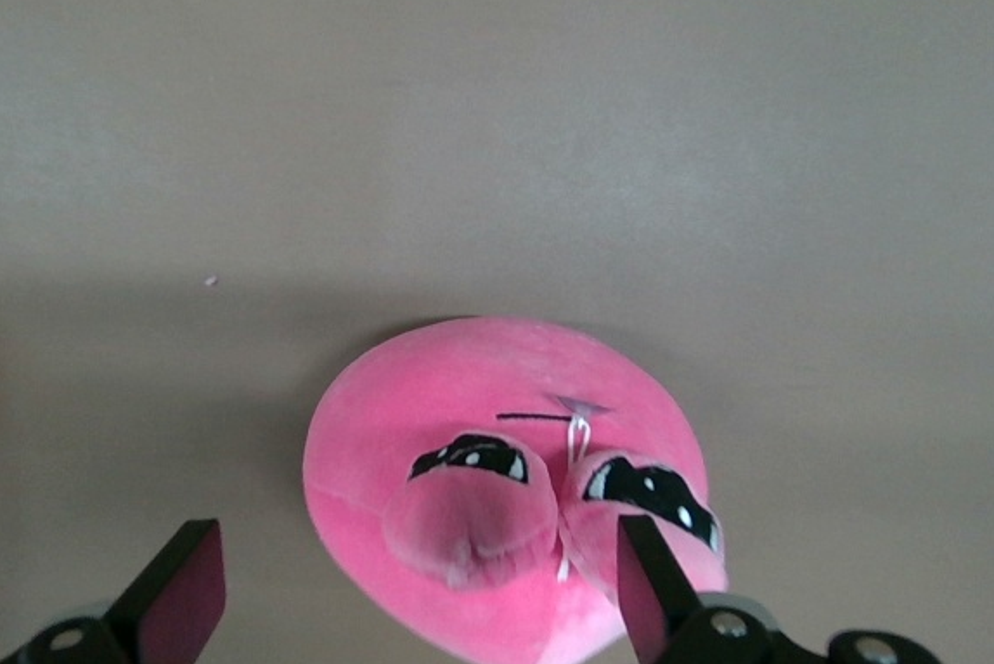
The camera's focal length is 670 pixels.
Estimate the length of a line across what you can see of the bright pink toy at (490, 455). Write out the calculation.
Actual size ~ 14.9 cm
Endpoints: (424, 328), (593, 652)
Size in pixels = sqrt((593 - 424)**2 + (652 - 328)**2) = 365 px
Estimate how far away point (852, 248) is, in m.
0.373
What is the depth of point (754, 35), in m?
0.365
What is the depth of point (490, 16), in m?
0.367
